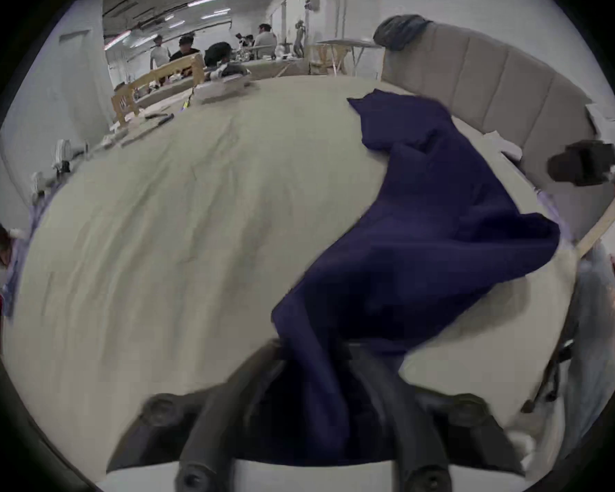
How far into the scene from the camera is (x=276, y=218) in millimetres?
163

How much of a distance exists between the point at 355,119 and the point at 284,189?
0.764ft

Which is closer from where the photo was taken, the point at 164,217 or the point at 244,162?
the point at 164,217

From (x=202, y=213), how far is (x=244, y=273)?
8.0 centimetres

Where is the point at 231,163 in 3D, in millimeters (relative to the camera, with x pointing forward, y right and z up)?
(211, -91, 98)

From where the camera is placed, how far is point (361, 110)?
1.002 ft

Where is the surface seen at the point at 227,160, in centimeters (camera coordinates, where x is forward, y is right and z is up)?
(21.7, -9.9, 10.6)

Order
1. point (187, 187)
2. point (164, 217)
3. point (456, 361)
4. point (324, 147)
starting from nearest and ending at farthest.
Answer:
point (456, 361) < point (164, 217) < point (187, 187) < point (324, 147)

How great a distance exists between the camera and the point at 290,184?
7.40 inches

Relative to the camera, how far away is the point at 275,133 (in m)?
0.255

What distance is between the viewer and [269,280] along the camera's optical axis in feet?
0.433

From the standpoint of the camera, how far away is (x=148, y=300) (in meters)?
0.118

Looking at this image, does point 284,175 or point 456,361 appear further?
point 284,175

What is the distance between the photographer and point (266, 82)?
21.84 inches

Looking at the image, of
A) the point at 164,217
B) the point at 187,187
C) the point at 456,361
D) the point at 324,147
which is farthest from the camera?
the point at 324,147

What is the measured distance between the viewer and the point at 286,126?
0.269m

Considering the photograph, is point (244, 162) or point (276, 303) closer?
point (276, 303)

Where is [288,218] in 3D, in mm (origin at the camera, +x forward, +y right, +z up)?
(163, -16, 23)

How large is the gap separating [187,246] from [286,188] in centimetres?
10.5

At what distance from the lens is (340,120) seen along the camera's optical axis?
0.290m

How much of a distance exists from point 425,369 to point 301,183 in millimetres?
188

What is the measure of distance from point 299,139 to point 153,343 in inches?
10.84

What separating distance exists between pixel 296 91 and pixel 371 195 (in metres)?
0.448
